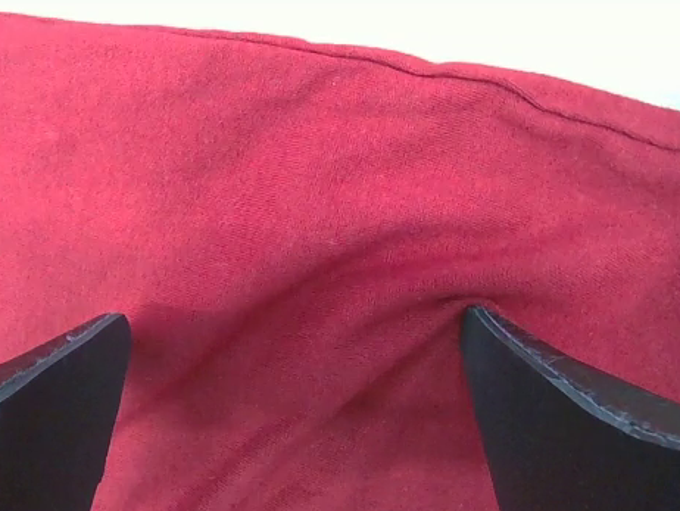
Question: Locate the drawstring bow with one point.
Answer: I don't see the drawstring bow anywhere in the frame.

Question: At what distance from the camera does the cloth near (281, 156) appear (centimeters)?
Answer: 15.3 cm

